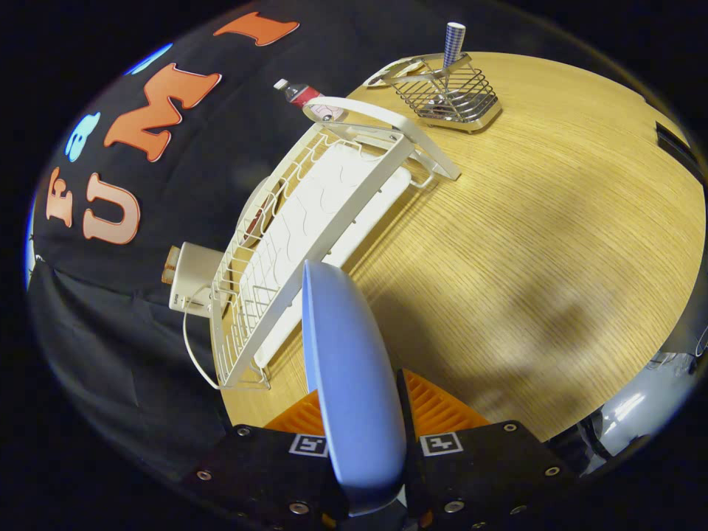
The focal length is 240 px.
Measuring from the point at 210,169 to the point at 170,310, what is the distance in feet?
2.068

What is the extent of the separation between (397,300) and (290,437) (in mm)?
151

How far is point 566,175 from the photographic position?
0.117 metres

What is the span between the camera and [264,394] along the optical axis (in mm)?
308

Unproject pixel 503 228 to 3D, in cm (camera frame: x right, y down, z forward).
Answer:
(10.6, -3.2, 14.8)

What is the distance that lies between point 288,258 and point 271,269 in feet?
0.166

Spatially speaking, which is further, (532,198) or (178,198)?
(178,198)

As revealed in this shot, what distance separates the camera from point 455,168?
18.1 cm

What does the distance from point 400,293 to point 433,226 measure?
72 millimetres

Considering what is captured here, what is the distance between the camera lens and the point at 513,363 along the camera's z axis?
112 millimetres

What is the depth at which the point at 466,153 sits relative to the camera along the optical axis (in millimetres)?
196

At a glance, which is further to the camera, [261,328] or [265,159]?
[265,159]

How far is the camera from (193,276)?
1.510 feet

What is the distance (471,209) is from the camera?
0.567 ft

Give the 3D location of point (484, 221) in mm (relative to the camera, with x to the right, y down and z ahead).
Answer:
(98, -39, 161)

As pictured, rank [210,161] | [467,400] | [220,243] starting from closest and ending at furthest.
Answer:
[467,400], [210,161], [220,243]

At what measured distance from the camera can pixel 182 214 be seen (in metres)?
0.615
